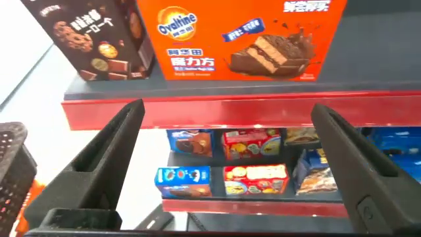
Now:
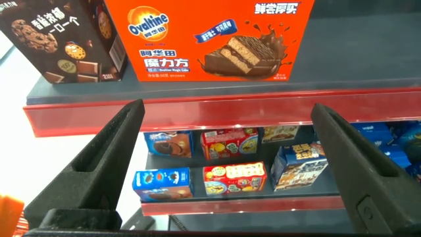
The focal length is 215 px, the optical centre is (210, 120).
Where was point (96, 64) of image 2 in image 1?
[126, 62]
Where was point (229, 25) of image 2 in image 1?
[257, 24]
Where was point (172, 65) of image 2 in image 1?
[198, 64]
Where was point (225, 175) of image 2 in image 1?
[245, 176]
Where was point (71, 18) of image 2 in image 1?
[106, 19]
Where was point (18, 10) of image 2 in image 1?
[60, 13]
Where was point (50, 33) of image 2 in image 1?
[87, 33]
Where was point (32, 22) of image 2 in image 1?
[71, 23]
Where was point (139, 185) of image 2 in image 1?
[160, 181]
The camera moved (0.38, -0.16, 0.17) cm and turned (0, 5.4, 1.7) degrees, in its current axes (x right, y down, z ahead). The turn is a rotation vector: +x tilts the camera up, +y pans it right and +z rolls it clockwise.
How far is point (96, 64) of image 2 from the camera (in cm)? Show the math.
Same point in image 1: (126, 62)
Lens distortion: small
Corrected for the turn = (126, 62) rotated by (0, -5.4, -1.7) degrees = (100, 62)
Parallax in x = 100 − 96 = 4 px, too small to triangulate
Depth by eye ≈ 22.2 cm
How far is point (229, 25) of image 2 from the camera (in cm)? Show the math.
Same point in image 1: (257, 24)
Lens distortion: small
Corrected for the turn = (257, 24) rotated by (0, -5.4, -1.7) degrees = (233, 24)
Parallax in x = 233 − 229 = 4 px, too small to triangulate
Depth by eye ≈ 18.1 cm
